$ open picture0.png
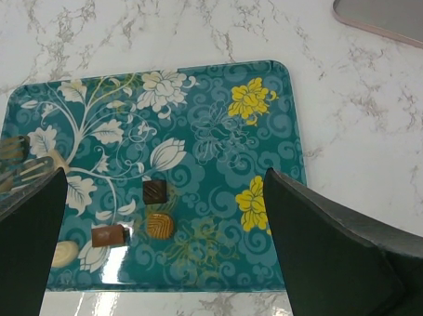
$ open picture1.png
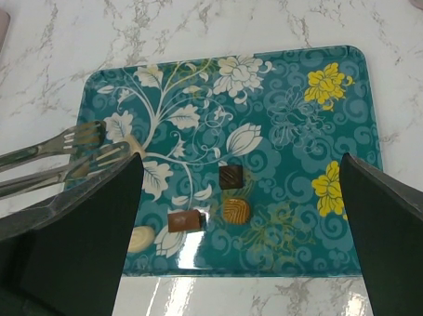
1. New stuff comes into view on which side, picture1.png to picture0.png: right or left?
right
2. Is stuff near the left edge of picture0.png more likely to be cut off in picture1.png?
no
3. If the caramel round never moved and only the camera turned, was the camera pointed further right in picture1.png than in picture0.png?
no
